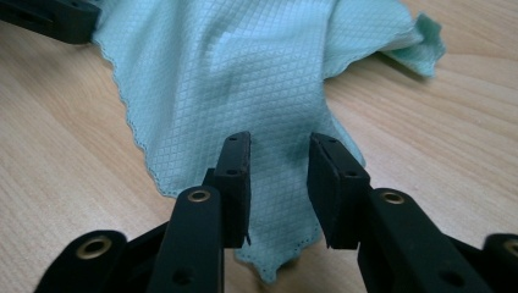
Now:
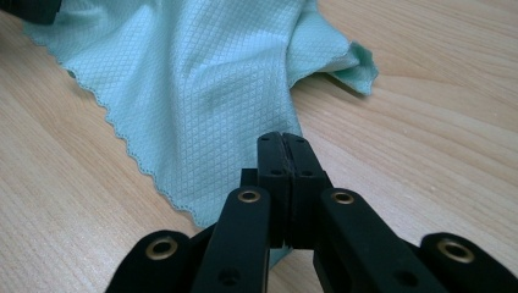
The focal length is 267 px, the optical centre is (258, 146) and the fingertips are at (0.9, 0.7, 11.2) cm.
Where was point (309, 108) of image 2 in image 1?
[363, 93]
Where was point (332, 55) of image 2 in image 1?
[396, 31]
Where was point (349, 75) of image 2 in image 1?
[405, 54]
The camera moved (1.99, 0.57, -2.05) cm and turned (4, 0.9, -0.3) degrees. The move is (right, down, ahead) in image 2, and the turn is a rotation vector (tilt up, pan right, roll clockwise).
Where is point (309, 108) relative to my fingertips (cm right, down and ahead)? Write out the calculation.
Same point in image 1: (363, 93)
Lens distortion: small
Corrected for the turn = (363, 93) rotated by (-4, -0.9, 0.3) degrees = (357, 113)
Shift in x = 357 - 309 = 48 px
Pixels from centre = 357 - 258 = 99 px
Depth = (focal length * move right - pixels from centre * move ahead) / shift = (267 * 1.99 - 99 * (-2.05)) / 48 = (531.33 - (-202.95)) / 48 = 734.28 / 48 = 15.3 cm
Right of the camera = (x - centre x) * depth / focal length = (309 - 258) * 15.3 / 267 = 2.9 cm
Down from the camera = (y - centre y) * depth / focal length = (108 - 146) * 15.3 / 267 = -2.2 cm
Offset = (right, down, depth) - fingertips = (2.9, -2.2, 15.3) - (0.9, 0.7, 11.2) = (2.0, -2.9, 4.1) cm
Between the fingers? no
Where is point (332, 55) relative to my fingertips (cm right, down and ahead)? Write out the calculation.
Same point in image 1: (396, 31)
Lens distortion: small
Corrected for the turn = (396, 31) rotated by (-4, -0.9, 0.3) degrees = (388, 54)
Shift in x = 388 - 332 = 56 px
Pixels from centre = 388 - 258 = 130 px
Depth = (focal length * move right - pixels from centre * move ahead) / shift = (267 * 1.99 - 130 * (-2.05)) / 56 = (531.33 - (-266.5)) / 56 = 797.83 / 56 = 14.2 cm
Right of the camera = (x - centre x) * depth / focal length = (332 - 258) * 14.2 / 267 = 3.9 cm
Down from the camera = (y - centre y) * depth / focal length = (55 - 146) * 14.2 / 267 = -4.8 cm
Offset = (right, down, depth) - fingertips = (3.9, -4.8, 14.2) - (0.9, 0.7, 11.2) = (3.0, -5.5, 3.0) cm
Between the fingers? no
